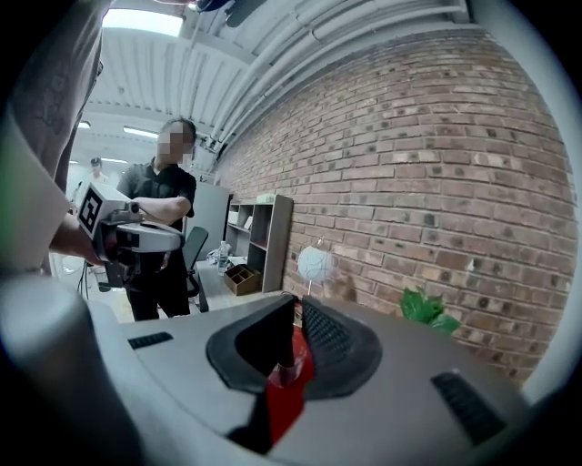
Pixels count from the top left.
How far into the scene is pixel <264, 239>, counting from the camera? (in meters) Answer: 1.06
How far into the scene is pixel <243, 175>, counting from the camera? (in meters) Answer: 1.62
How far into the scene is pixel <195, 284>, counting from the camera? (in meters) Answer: 1.01
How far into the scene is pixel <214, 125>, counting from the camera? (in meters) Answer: 2.24
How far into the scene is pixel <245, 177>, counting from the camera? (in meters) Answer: 1.56
